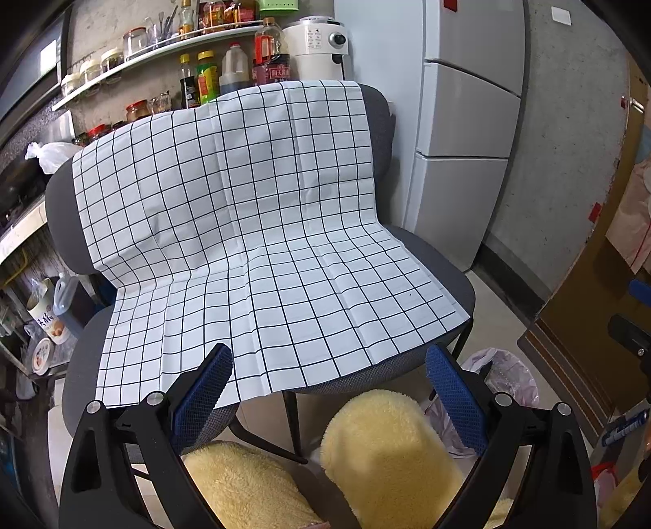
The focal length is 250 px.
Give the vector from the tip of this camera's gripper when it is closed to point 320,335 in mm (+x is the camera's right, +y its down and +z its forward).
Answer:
(-12, 53, 246)

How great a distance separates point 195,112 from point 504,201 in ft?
3.860

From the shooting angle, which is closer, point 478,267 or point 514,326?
point 514,326

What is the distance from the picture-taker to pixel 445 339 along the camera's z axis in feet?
1.219

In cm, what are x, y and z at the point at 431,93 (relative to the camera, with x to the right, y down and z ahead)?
(25.1, -44.4, 44.9)

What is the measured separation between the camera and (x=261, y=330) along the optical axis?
1.221 ft

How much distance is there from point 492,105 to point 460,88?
0.186m

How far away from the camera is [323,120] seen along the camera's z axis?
1.539 ft

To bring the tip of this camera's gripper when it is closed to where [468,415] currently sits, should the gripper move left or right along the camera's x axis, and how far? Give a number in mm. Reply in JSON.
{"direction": "right", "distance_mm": 49}

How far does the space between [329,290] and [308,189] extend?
0.781 ft

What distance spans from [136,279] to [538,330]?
1.509 m

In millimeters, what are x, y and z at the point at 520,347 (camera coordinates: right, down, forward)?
(824, 300, 811)

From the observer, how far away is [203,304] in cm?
42.0

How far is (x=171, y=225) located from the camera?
42.7 cm

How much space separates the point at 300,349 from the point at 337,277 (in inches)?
6.61

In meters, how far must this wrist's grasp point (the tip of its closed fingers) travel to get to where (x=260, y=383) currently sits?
0.226

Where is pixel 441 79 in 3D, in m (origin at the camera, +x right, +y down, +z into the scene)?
(0.271, -0.472, 0.413)

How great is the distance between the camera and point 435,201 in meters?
0.686

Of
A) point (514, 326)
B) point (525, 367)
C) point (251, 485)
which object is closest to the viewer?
point (251, 485)

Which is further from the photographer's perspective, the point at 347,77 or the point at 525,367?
the point at 347,77

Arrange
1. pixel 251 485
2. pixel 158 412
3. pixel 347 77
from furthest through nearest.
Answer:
pixel 347 77 → pixel 251 485 → pixel 158 412

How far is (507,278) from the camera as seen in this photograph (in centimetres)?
100.2

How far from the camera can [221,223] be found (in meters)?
0.495

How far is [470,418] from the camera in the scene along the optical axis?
0.217 feet

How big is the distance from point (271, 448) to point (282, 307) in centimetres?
28.3

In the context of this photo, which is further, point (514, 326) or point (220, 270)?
point (514, 326)

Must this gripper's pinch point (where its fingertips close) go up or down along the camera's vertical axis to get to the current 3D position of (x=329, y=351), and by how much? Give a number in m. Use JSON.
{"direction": "down", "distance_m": 0.073}
